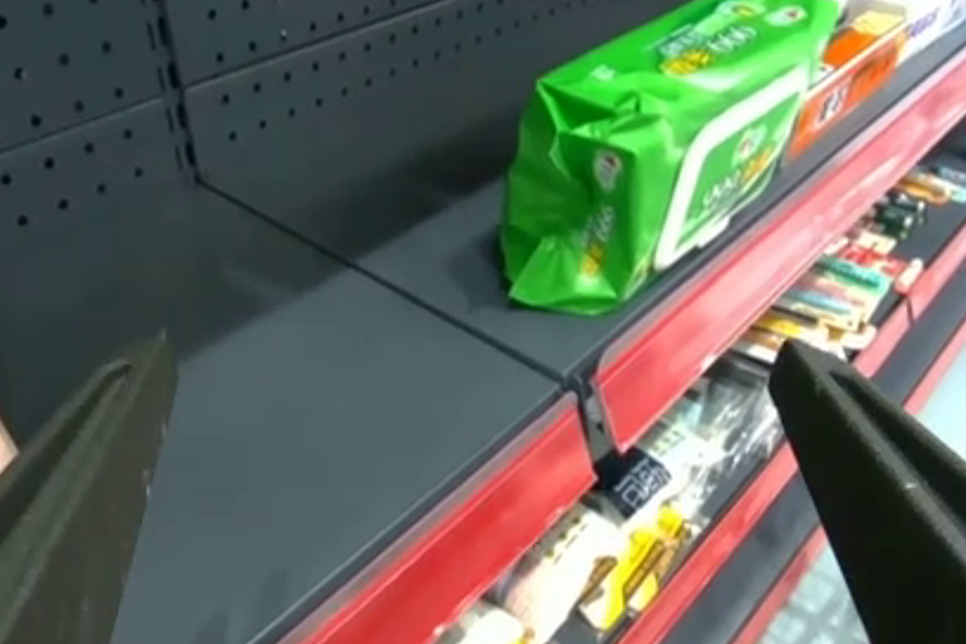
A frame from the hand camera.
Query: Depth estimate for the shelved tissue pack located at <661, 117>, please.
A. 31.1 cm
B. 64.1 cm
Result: A
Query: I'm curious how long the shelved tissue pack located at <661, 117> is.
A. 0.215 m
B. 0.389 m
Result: A
